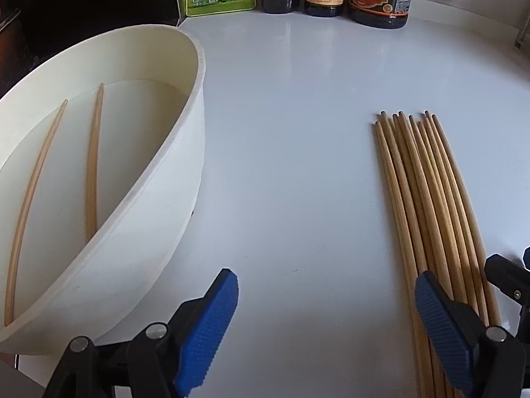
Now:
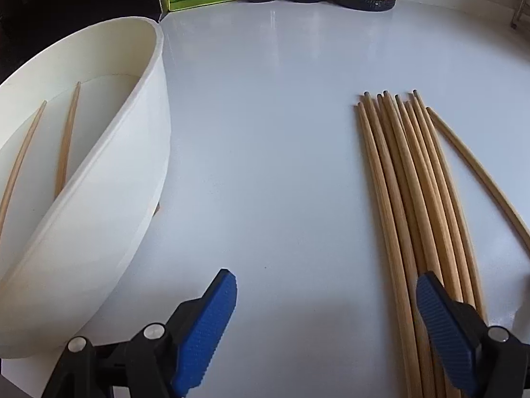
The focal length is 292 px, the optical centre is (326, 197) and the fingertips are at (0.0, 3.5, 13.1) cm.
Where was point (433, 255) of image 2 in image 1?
[442, 261]
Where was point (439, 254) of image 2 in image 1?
[448, 259]
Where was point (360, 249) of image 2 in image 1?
[379, 255]
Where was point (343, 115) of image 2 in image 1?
[361, 133]
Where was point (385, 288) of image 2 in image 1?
[401, 291]
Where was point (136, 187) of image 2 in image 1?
[180, 195]
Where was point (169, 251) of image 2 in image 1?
[203, 254]
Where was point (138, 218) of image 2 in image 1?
[180, 223]
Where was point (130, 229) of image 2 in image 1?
[173, 234]
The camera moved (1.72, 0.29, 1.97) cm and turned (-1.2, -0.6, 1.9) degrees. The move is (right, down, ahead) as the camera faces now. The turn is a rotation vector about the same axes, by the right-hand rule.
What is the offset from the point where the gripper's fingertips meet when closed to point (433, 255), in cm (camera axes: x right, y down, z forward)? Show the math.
In image 1: (442, 261)
Lens distortion: too large to triangulate
Depth: about 14.6 cm
Right of the camera: about 5.7 cm
Down from the camera: about 3.1 cm
Offset = (right, down, depth) - fingertips = (5.7, 3.1, 14.6) - (0.0, 3.5, 13.1) = (5.7, -0.4, 1.5) cm
Would closing now pinch that exact spot? no
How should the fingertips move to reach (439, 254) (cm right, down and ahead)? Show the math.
In image 1: (448, 259)
Lens distortion: too large to triangulate
Depth: about 15.1 cm
Right of the camera: about 6.2 cm
Down from the camera: about 3.1 cm
Offset = (right, down, depth) - fingertips = (6.2, 3.1, 15.1) - (0.0, 3.5, 13.1) = (6.2, -0.4, 2.0) cm
Would closing now pinch that exact spot? no
